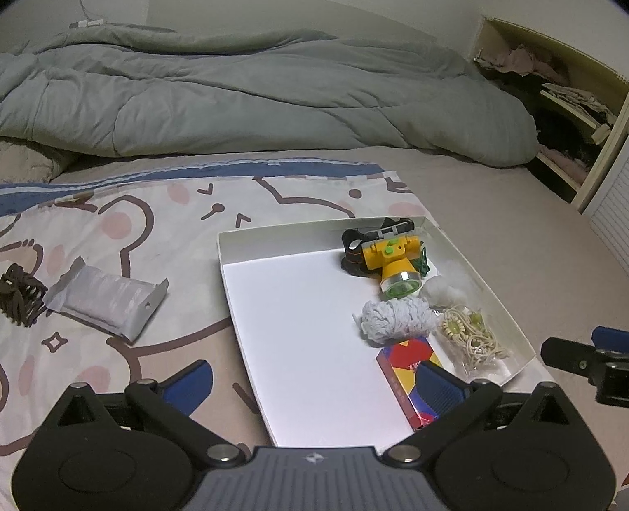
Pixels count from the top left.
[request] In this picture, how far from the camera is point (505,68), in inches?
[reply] about 39.0 inches
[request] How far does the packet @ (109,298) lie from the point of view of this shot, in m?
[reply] about 0.279 meters
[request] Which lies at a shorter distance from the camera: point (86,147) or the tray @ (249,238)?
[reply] the tray @ (249,238)
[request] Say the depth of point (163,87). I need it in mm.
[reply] about 553 millimeters
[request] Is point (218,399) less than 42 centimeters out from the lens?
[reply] yes
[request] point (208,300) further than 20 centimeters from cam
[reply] yes
